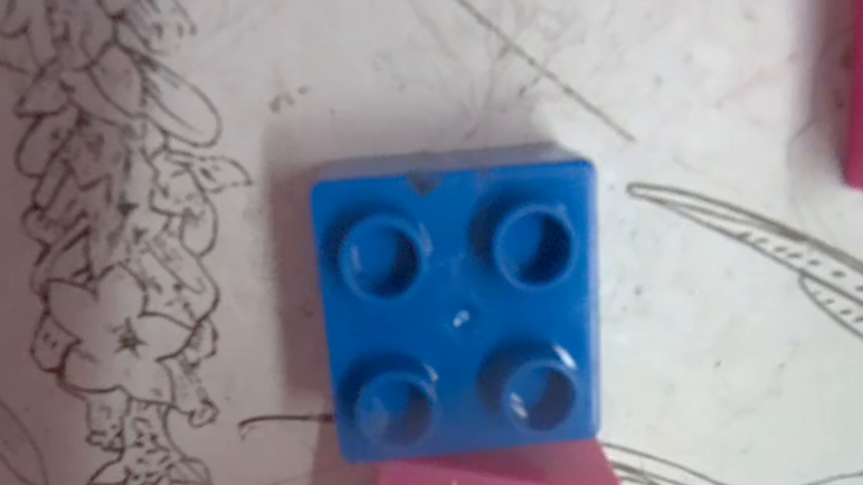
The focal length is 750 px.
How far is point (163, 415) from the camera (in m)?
0.106
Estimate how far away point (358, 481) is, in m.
0.111
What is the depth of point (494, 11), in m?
0.095
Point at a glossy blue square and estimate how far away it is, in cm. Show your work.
Position in the image: (458, 239)
Edge pixels: (325, 315), (596, 289)
Span in the image = sqrt((596 - 325)**2 + (315 - 289)**2) = 272 px
Actual span ~ 3.1 cm
Depth = focal length * actual span / span in the image = 750 * 3.1 / 272 = 8.5 cm
